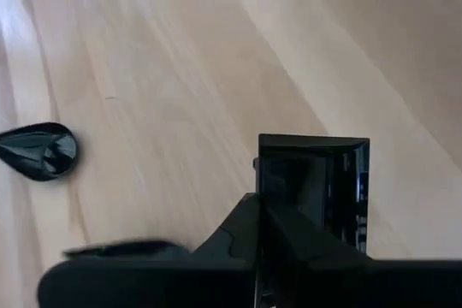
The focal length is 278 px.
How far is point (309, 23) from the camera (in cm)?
19.6
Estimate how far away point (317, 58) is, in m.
0.187
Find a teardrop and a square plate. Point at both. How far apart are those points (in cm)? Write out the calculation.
Teardrop: pixel (36, 151), depth: about 23.0 cm
Square plate: pixel (314, 183), depth: about 11.2 cm
Offset in the image plane: about 19.6 cm
Depth offset = 23.0 - 11.2 = 11.8 cm
Total distance = sqrt(offset in the image plane^2 + depth offset^2) = sqrt(19.6^2 + 11.8^2) = 22.9 cm
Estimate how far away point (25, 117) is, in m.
0.271
